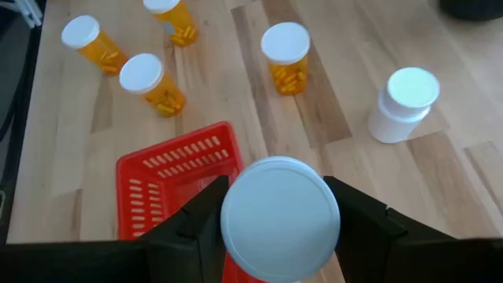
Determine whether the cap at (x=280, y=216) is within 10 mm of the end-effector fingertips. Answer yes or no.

no

